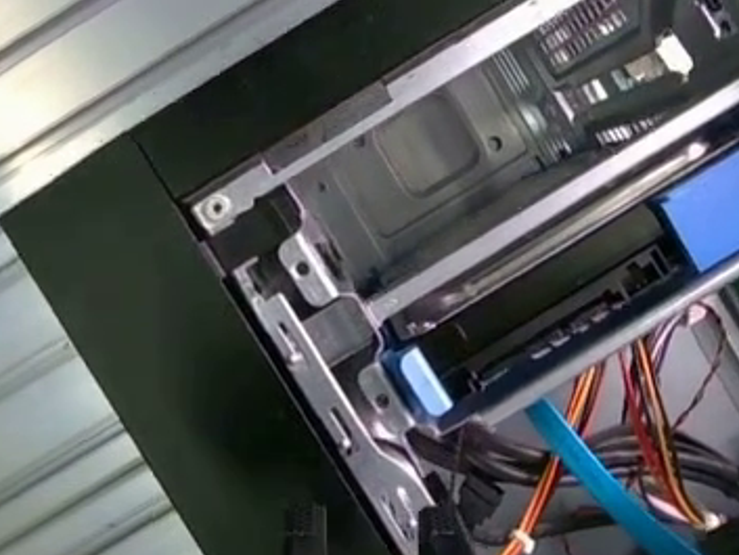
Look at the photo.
Which has the lower depth value, the cage located at <426, 160> or the disk located at <593, 294>? Reply in plain English.
=> The disk sits closer.
Need the closer of the surface at <708, 164> and the surface at <497, 118> to the camera. Reply in plain English.
=> the surface at <708, 164>
How far off is the surface at <375, 17> from whoever took this picture? Reply in plain English.
=> I'd estimate 173mm.
What's the distance to the surface at <170, 256> from the camera position? Reply in plain English.
=> It's 177mm away.
Between the cage located at <426, 160> and the surface at <497, 118>, how far is it? Reply in plain English.
=> roughly 34mm
Okay, how far behind the surface at <137, 277> does the surface at <212, 42> sit? Reply in plain English.
=> Roughly 167mm.
